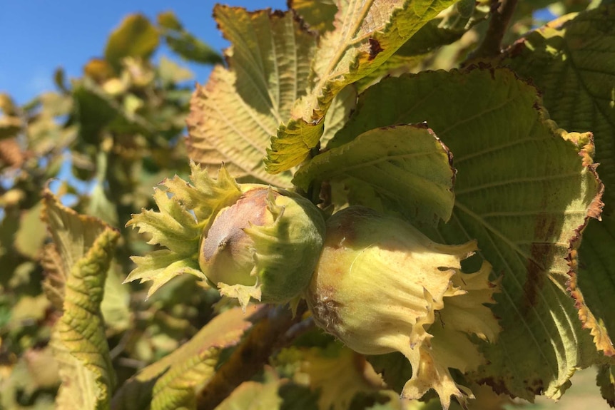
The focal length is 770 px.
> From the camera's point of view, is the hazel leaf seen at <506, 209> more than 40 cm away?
No.
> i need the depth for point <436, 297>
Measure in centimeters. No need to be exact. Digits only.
13
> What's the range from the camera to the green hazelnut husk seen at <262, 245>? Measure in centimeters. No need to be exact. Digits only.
14
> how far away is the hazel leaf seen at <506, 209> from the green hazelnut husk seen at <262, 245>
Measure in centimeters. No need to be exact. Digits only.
5
